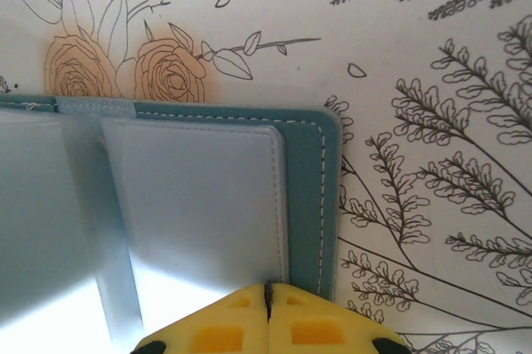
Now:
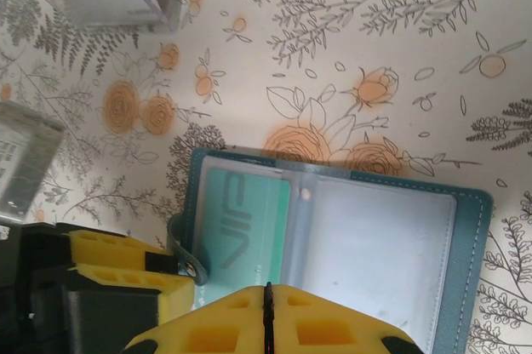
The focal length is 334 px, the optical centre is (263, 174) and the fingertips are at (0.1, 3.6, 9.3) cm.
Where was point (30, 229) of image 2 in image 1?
out of view
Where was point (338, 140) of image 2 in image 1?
[117, 45]
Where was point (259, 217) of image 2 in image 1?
[54, 194]
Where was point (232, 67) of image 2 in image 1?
out of view
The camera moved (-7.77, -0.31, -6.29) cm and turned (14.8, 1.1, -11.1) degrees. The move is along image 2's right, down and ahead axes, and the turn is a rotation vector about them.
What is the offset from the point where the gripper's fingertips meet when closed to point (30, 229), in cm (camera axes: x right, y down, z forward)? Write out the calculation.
Match in image 1: out of view, so can't triangulate
Depth by eye ≈ 16.3 cm
Right of the camera ≈ -11.6 cm
Down from the camera ≈ 2.7 cm
From the fingertips = (right, down, depth) - fingertips = (-11.6, 2.7, 16.3) - (0.1, 3.6, 9.3) = (-11.7, -0.9, 7.0) cm
Between the fingers? no
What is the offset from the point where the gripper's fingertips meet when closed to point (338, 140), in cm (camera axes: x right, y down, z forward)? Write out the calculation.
Match in image 1: (117, 45)
Lens distortion: small
Corrected for the turn = (117, 45) rotated by (-14.8, -1.1, 11.1) degrees = (138, 112)
Disparity in x = 138 - 338 = -200 px
Pixels from centre = 138 - 263 = -125 px
Depth = (focal length * move right - pixels from centre * move ahead) / disparity = (334 * (-7.77) - (-125) * (-6.29)) / (-200) = (-2595.18 - 786.25) / (-200) = -3381.43 / (-200) = 16.9 cm
Right of the camera = (x - centre x) * depth / focal length = (338 - 263) * 16.9 / 334 = 3.8 cm
Down from the camera = (y - centre y) * depth / focal length = (140 - 174) * 16.9 / 334 = -1.7 cm
From the fingertips = (right, down, depth) - fingertips = (3.8, -1.7, 16.9) - (0.1, 3.6, 9.3) = (3.7, -5.3, 7.6) cm
Between the fingers? no
